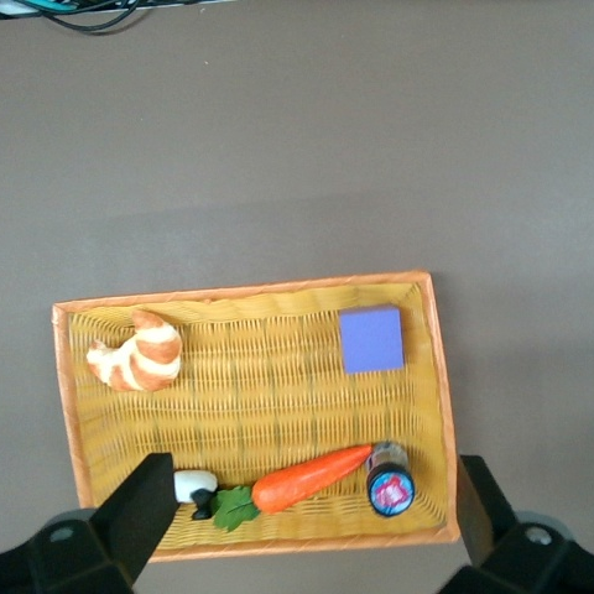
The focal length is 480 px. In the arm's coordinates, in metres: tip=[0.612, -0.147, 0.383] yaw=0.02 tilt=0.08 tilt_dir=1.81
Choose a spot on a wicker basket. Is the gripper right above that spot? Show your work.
Wicker basket: at (262, 399)
Going straight down, the gripper lands at: (341, 359)
Gap right in the picture ≈ -0.094 m
Gap up in the picture ≈ -0.053 m
Picture right, in the arm's axes = (cos(yaw), sin(yaw)) = (cos(0.02), sin(0.02)) = (1.000, 0.020)
Picture up, in the arm's axes = (-sin(yaw), cos(yaw)) = (-0.020, 1.000)
Move = gap right × picture right + gap up × picture up = -0.094 × (1.000, 0.020) + (-0.053) × (-0.020, 1.000) = (-0.093, -0.055) m
Target = tip + move = (0.612, -0.147) + (-0.093, -0.055) = (0.519, -0.202) m
Length of the move = √((-0.093)² + (-0.055)²) = 0.108 m
Lined up (within 0.02 m)? 0.108 ≥ 0.02, so no
